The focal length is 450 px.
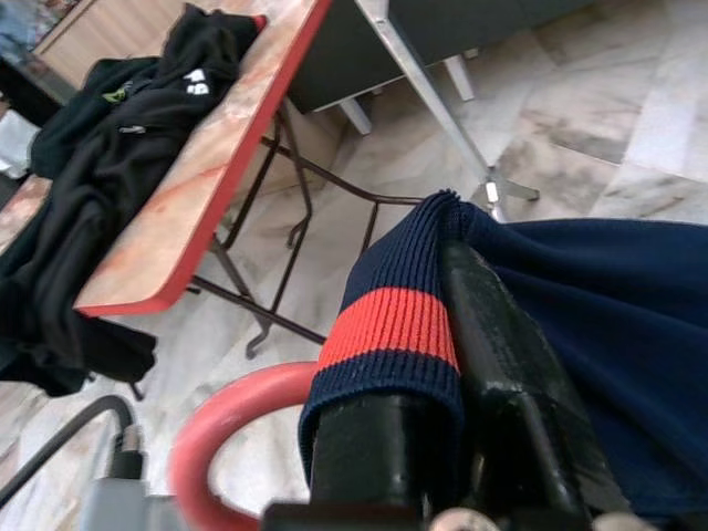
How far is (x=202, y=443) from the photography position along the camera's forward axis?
84mm

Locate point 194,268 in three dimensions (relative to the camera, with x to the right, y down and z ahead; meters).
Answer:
(-0.141, 0.008, 0.392)

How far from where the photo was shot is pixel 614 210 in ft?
3.135

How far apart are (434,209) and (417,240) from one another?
13 millimetres

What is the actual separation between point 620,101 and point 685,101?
139 millimetres

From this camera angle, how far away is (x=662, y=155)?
965mm

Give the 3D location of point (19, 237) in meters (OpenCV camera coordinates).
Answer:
(-0.393, -0.026, 0.521)

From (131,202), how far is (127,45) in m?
1.027

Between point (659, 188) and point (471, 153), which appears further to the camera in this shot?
point (659, 188)

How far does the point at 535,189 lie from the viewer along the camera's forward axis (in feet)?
3.535

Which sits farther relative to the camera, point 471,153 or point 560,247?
point 471,153

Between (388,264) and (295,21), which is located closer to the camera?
(388,264)

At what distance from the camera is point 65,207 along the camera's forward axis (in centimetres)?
48.2

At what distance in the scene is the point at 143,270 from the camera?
0.411m

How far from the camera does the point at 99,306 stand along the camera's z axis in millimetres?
431

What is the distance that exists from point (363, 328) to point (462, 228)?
41mm

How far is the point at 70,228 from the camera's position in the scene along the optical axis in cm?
48.5

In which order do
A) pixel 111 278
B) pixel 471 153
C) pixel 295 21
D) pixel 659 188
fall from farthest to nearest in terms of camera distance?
pixel 659 188
pixel 471 153
pixel 295 21
pixel 111 278

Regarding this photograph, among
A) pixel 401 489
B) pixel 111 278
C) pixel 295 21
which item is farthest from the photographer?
pixel 295 21

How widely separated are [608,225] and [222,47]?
548 mm

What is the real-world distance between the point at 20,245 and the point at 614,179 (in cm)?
109.8

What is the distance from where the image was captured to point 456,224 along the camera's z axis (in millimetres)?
93

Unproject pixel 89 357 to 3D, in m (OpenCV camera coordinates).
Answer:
(-0.285, 0.106, 0.477)
